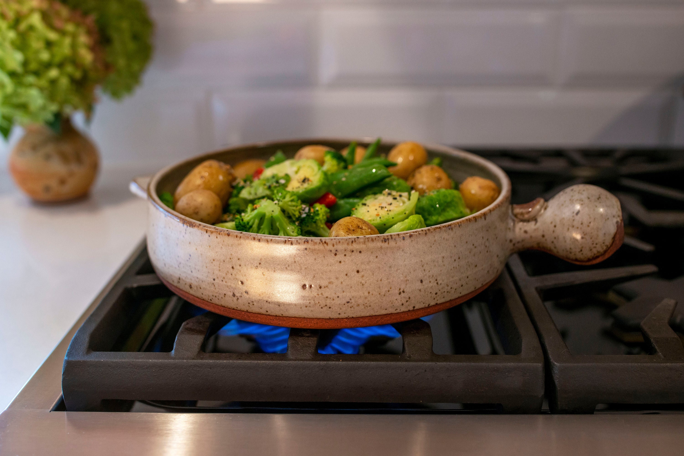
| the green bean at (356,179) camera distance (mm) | 621 |
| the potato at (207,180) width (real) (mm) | 35 |
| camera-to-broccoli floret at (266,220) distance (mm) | 552 |
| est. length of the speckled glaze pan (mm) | 293 |
